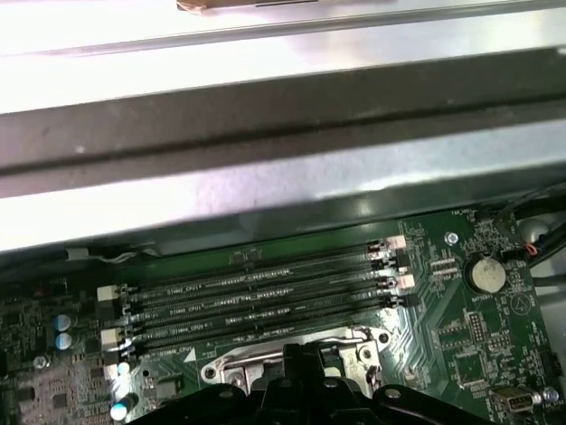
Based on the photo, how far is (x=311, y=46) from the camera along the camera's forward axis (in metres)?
0.245

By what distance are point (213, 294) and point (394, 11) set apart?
0.754 ft

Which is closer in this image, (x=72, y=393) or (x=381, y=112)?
(x=381, y=112)

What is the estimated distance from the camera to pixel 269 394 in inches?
4.07

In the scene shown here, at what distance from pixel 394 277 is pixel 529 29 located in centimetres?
21.7

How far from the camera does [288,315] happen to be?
19.2 centimetres

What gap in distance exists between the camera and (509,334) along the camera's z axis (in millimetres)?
203

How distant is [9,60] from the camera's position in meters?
0.220

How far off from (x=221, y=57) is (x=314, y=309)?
17.1 cm

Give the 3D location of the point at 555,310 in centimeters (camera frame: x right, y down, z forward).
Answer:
(17.2, 6.2, 22.4)

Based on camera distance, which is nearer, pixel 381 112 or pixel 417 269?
pixel 381 112

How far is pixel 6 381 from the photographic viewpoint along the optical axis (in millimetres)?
175

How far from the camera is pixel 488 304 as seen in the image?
0.205 meters

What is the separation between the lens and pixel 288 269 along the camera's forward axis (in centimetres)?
19.6

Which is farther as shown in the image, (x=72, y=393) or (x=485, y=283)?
(x=485, y=283)

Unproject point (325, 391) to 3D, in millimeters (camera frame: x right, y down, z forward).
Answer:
(13, 56, 111)

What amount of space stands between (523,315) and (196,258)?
190 millimetres
